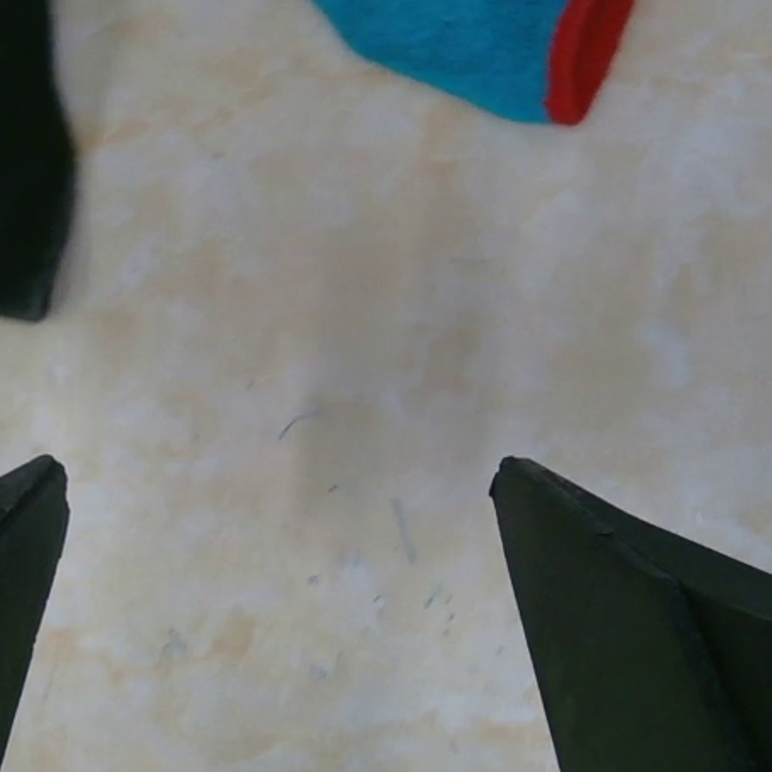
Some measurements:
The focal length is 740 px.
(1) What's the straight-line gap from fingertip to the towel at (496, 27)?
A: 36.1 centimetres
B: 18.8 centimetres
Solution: B
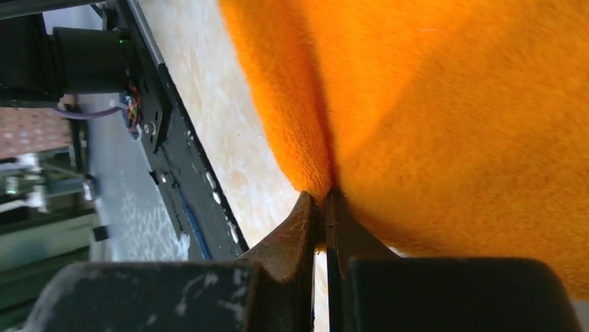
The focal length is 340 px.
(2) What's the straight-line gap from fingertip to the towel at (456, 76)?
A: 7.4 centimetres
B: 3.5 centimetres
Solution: A
